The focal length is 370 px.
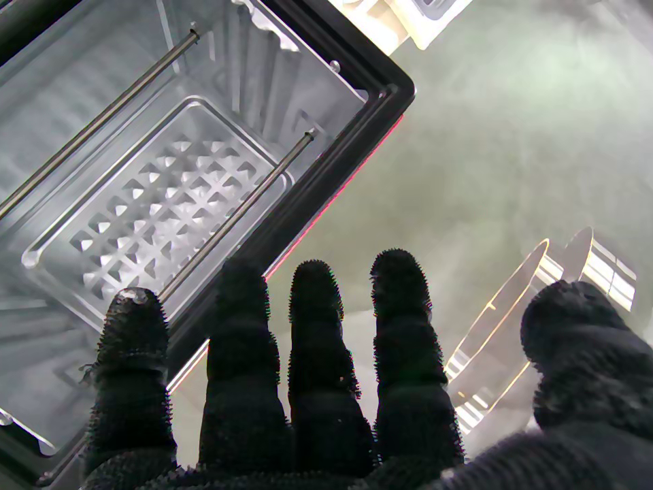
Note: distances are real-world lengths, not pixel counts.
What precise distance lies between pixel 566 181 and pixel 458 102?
0.289 metres

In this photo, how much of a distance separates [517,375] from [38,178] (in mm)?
751

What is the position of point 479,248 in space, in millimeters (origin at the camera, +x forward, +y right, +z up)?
(719, 296, -6)

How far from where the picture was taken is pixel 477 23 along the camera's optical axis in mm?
823

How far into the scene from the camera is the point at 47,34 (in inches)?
7.39

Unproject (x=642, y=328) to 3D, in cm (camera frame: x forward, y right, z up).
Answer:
(75.4, 64.8, -17.1)

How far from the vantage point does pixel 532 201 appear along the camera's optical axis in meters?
0.771

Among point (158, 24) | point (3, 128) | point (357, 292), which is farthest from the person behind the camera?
point (357, 292)

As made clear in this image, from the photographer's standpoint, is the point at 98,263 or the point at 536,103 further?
the point at 536,103

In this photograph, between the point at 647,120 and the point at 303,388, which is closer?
the point at 303,388

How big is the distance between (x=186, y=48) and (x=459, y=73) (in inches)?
26.98

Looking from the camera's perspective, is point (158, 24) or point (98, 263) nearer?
point (158, 24)

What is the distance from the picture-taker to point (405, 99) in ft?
0.675

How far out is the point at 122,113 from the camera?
0.322 meters

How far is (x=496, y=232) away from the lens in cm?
73.6

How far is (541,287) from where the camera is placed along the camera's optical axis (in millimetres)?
726

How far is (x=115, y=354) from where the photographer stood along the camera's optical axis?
3.68 inches

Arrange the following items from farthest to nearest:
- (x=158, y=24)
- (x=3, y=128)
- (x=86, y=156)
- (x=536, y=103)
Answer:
1. (x=536, y=103)
2. (x=86, y=156)
3. (x=158, y=24)
4. (x=3, y=128)

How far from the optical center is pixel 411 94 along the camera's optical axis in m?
0.207

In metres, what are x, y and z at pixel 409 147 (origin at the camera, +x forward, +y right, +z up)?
(0.752, 0.168, 0.196)

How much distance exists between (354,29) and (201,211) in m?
0.217

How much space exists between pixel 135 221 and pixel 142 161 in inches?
2.21

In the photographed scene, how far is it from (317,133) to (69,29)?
0.161 m
